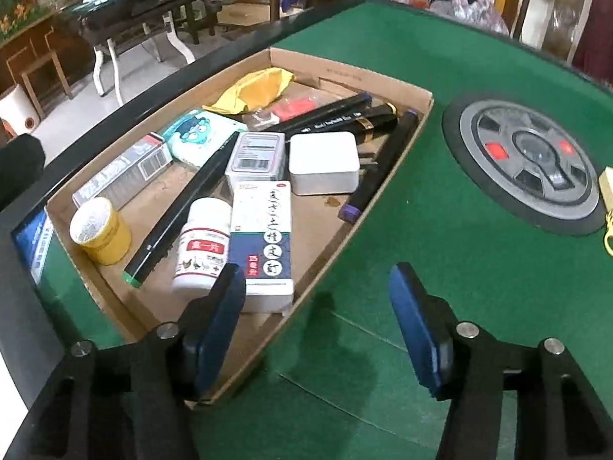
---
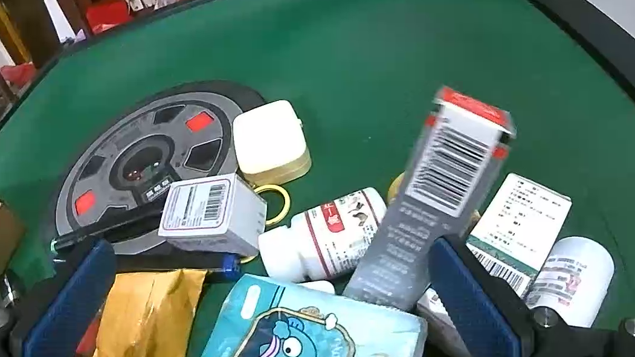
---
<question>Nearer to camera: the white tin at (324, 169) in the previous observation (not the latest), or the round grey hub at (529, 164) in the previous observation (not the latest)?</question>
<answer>the white tin</answer>
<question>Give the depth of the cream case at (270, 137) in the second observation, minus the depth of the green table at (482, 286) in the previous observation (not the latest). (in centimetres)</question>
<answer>5.4 cm</answer>
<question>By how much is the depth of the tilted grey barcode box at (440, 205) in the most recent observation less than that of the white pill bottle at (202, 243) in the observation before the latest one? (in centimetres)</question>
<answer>5.8 cm</answer>
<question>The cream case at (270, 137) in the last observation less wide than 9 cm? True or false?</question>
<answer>true</answer>
